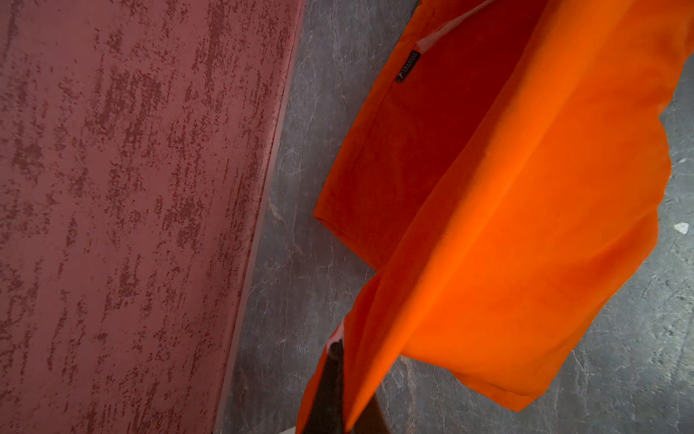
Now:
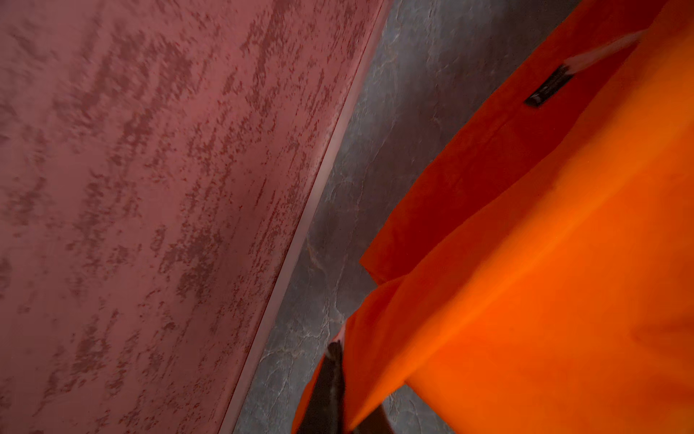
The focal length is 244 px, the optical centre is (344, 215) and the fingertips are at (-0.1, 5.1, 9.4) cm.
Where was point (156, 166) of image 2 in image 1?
[149, 155]
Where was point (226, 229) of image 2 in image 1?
[205, 197]
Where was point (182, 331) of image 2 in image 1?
[186, 273]
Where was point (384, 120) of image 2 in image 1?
[309, 102]
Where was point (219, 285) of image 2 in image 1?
[207, 240]
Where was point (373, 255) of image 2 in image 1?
[317, 205]
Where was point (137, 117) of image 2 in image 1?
[132, 125]
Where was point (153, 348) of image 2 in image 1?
[168, 284]
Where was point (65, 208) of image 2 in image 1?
[100, 186]
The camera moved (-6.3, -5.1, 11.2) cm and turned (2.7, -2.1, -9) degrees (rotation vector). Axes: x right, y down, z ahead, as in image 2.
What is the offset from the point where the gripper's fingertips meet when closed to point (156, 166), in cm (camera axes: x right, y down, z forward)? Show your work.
Match in image 1: (149, 155)
Lens distortion: small, but non-square pixels can throw off triangulation
Depth ≈ 18.8 cm
Right of the camera ≈ -14.5 cm
Down from the camera ≈ -3.5 cm
From the fingertips = (right, down, depth) − fingertips = (-14.5, -3.5, 18.8) − (-0.1, 5.1, 9.4) = (-14.4, -8.6, 9.4) cm
Between the fingers? no
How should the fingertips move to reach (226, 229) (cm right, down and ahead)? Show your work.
Match in image 1: (205, 197)
Lens distortion: small, but non-square pixels can throw off triangulation
Depth ≈ 25.8 cm
Right of the camera = (x − centre x) × depth / focal length = (226 − 344) × 25.8 / 244 = -12.5 cm
Down from the camera = (y − centre y) × depth / focal length = (229 − 215) × 25.8 / 244 = 1.5 cm
From the fingertips = (right, down, depth) − fingertips = (-12.5, 1.5, 25.8) − (-0.1, 5.1, 9.4) = (-12.4, -3.6, 16.4) cm
Between the fingers? no
